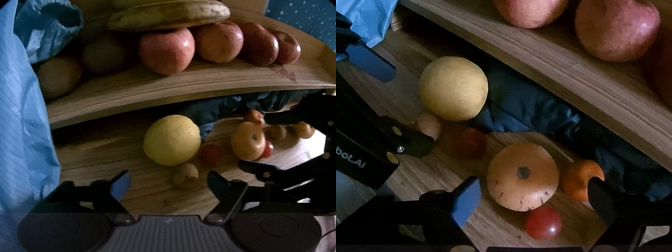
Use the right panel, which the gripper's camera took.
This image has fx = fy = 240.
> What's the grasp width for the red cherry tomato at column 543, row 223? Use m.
It's about 0.024 metres across.
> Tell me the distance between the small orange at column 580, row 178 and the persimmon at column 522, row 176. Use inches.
Estimated: 1.8 inches.
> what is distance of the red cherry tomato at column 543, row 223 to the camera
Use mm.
Depth: 146 millimetres.
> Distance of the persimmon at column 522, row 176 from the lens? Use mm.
I'd estimate 146 millimetres.
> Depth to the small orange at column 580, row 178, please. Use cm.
Looks like 16.6 centimetres.
